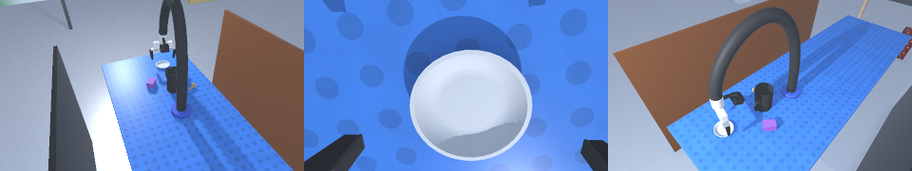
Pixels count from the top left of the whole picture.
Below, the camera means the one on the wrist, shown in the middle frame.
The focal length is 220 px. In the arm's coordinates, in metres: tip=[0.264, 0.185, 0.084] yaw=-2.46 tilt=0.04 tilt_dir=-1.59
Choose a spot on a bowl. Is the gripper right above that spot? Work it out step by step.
Bowl: pixel (470, 105)
Where the gripper would land: (469, 104)
Offset right in the picture ≈ 0.001 m
Offset up in the picture ≈ -0.001 m
Picture right, in the arm's axes = (cos(yaw), sin(yaw)) = (cos(-2.46), sin(-2.46)) = (-0.777, -0.630)
Picture up, in the arm's axes = (-sin(yaw), cos(yaw)) = (0.630, -0.777)
Move = offset right · picture right + offset up · picture up = 0.001 · (-0.777, -0.630) + (-0.001) · (0.630, -0.777) = (-0.001, 0.000) m
Target = tip + move = (0.264, 0.185) + (-0.001, 0.000) = (0.263, 0.185) m
Length of the move = √((-0.001)² + 0.000²) = 0.001 m
Lined up (within 0.02 m)? 0.001 < 0.02, so yes
